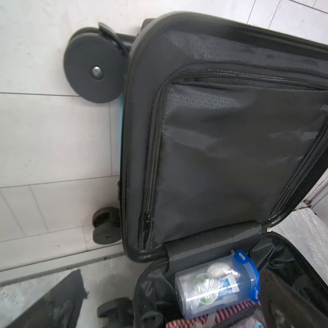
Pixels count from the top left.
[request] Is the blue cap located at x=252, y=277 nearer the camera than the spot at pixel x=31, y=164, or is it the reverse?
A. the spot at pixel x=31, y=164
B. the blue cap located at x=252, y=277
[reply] A
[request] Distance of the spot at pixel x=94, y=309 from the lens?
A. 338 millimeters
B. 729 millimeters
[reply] A
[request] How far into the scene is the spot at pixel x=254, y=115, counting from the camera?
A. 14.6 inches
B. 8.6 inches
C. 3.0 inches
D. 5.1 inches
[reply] B
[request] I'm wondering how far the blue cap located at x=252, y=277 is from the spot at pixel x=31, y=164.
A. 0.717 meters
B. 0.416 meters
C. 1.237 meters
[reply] B
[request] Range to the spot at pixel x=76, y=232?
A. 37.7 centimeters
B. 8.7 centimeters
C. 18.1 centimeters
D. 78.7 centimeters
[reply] A
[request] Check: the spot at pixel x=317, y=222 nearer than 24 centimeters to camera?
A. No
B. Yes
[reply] A
